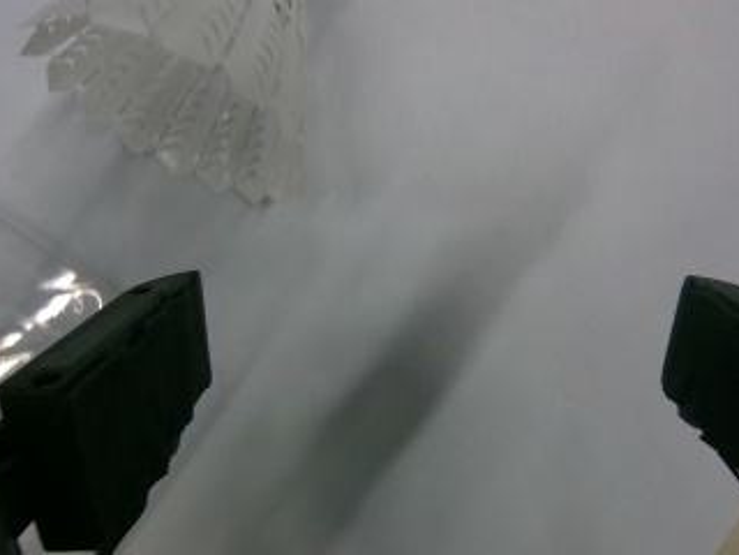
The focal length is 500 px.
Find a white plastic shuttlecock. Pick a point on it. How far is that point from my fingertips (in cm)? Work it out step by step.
Where the fingertips would meet: pixel (435, 286), depth: about 11.2 cm
White plastic shuttlecock: pixel (181, 70), depth: about 14.2 cm
Ahead = object depth - fingertip depth = 14.2 - 11.2 = 3.0 cm
Right of the fingertips: about -6.9 cm
Down from the fingertips: about -6.1 cm
Total distance = sqrt(ahead^2 + right^2 + down^2) = sqrt(3.0^2 + (-6.9)^2 + (-6.1)^2) = 9.7 cm
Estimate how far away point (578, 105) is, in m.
0.153
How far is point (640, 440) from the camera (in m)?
0.160
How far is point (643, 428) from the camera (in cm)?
16.0
